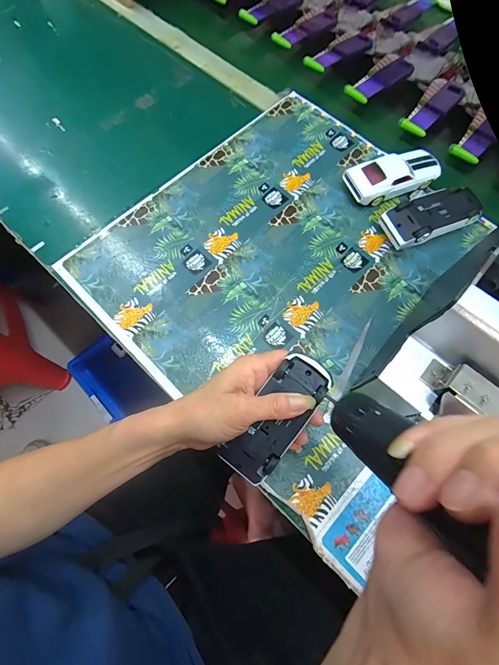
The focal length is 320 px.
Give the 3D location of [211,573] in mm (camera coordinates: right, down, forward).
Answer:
(-56, 359, 475)

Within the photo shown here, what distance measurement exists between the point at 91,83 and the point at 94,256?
1.106ft

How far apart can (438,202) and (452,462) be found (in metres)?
0.39

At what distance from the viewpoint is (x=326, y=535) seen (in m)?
0.31

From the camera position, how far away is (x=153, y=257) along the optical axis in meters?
0.41

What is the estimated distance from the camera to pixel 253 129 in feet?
1.60

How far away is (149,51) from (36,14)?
243 mm

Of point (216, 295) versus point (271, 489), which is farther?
point (216, 295)

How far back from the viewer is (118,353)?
44.15 inches

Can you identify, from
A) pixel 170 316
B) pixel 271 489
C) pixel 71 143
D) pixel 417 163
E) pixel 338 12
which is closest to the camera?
pixel 271 489

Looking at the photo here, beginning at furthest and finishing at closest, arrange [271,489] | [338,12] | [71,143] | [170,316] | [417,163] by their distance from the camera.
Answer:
[338,12], [71,143], [417,163], [170,316], [271,489]

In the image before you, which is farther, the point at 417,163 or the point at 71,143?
the point at 71,143

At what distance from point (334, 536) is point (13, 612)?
28.9 centimetres

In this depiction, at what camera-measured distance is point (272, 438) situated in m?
0.29

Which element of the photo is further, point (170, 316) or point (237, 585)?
point (237, 585)

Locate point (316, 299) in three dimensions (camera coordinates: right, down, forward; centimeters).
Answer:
(8.3, -4.0, 39.5)

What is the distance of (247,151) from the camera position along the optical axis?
1.556ft

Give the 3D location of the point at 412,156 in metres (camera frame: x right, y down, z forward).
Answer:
(0.222, -0.241, 0.436)

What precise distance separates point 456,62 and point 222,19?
1.391 feet

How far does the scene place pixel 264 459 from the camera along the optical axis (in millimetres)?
295

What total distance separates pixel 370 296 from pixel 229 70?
460 mm

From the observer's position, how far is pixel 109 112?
0.50 metres

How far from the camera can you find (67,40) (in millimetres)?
581
